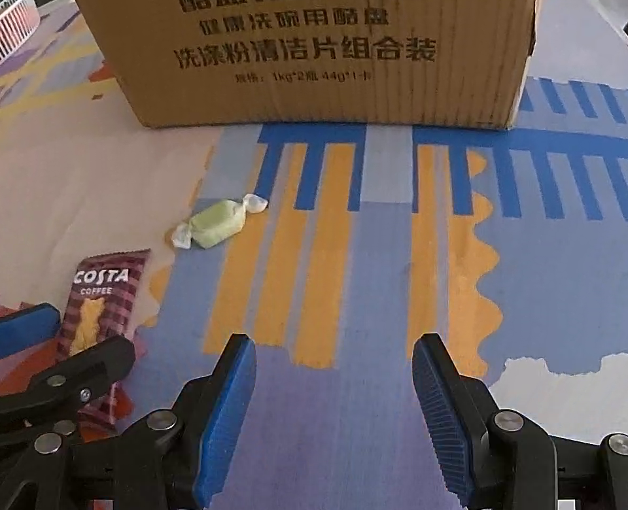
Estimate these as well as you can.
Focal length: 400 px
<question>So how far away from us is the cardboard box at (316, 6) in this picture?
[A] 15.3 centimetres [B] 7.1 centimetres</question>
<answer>A</answer>
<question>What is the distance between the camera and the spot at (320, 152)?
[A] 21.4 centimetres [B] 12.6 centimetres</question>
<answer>A</answer>
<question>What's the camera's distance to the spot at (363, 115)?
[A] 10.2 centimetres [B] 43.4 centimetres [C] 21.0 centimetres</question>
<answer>C</answer>
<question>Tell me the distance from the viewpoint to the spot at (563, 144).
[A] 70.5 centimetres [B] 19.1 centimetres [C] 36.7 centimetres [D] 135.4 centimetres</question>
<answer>B</answer>
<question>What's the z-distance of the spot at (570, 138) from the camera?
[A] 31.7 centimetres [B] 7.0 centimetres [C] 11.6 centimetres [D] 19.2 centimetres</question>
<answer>D</answer>
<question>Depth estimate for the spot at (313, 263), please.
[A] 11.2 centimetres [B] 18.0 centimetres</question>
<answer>B</answer>
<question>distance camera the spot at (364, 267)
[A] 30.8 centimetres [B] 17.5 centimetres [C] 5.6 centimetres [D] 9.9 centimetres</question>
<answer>B</answer>
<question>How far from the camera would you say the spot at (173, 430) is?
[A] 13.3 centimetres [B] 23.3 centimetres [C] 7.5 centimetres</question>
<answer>C</answer>
